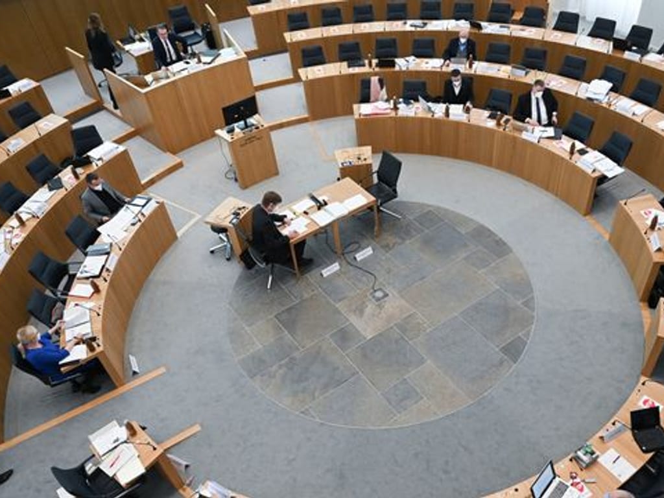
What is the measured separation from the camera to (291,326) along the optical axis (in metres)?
8.75

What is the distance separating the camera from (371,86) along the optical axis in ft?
39.7

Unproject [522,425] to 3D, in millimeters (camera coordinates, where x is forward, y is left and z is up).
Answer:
(7053, -2453, -2270)

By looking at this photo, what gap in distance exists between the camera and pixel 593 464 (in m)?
5.68

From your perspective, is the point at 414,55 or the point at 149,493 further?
the point at 414,55

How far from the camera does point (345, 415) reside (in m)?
7.46

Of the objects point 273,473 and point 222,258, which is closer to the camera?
point 273,473

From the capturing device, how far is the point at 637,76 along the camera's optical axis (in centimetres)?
1149

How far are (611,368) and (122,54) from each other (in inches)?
594

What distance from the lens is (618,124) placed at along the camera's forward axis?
1045 centimetres

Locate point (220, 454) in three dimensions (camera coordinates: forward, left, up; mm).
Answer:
(7240, 1394, -2595)

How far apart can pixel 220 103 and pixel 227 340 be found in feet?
21.5

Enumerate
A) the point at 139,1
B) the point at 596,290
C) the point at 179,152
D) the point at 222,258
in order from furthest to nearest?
the point at 139,1 > the point at 179,152 > the point at 222,258 > the point at 596,290

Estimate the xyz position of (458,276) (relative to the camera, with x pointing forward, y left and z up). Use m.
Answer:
(9.18, -2.10, -0.46)

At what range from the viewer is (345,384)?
7845 mm

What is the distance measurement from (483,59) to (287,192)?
251 inches

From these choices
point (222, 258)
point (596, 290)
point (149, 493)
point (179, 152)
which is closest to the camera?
point (149, 493)

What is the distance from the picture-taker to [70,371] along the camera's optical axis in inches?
306

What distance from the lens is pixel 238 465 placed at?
7092mm

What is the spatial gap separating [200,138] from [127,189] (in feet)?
7.83

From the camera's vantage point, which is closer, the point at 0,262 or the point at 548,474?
the point at 548,474

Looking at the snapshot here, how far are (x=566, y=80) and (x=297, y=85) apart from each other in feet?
21.6

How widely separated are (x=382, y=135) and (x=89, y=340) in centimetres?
700
